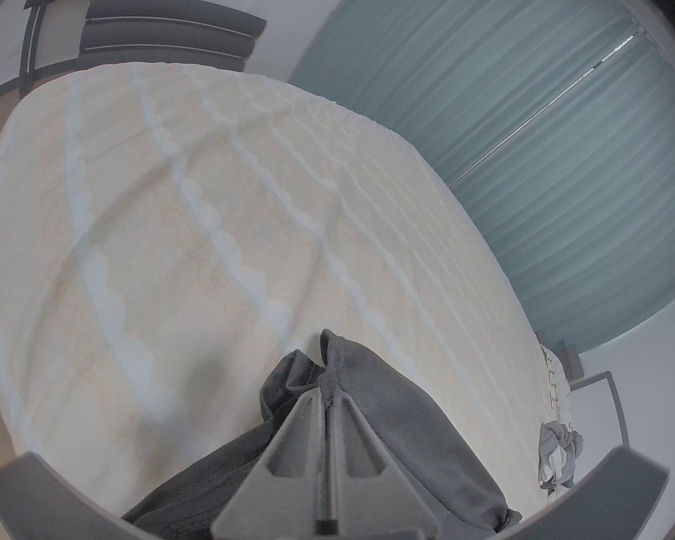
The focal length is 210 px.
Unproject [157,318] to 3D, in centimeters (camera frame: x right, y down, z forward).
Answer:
(-8.9, 2.3, 8.3)

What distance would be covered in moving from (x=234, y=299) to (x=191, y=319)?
0.03m

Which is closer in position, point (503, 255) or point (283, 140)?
point (283, 140)

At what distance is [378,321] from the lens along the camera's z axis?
0.601ft

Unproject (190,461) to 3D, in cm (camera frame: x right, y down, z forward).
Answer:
(-6.5, 8.5, 6.0)

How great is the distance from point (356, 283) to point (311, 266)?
46 mm

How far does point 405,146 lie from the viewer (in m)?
0.88

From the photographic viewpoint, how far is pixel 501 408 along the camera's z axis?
27.0 cm

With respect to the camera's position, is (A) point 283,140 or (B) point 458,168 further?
(B) point 458,168

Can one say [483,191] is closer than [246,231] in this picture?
No

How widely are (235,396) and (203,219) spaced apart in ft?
0.36

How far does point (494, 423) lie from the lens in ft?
0.77

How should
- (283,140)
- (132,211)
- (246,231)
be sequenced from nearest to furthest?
1. (132,211)
2. (246,231)
3. (283,140)

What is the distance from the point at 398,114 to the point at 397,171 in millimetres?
1198

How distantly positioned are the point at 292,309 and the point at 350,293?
0.196ft

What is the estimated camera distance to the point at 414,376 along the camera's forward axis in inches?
6.94

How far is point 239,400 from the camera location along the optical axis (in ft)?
0.29

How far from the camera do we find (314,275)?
16.3 cm

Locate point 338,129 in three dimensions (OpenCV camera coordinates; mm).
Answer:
(6, -289, 395)

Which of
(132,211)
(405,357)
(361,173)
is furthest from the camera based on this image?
(361,173)

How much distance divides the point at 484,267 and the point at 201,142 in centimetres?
78.2

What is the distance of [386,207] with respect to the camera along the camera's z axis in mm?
325

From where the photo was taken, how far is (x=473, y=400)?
223 millimetres
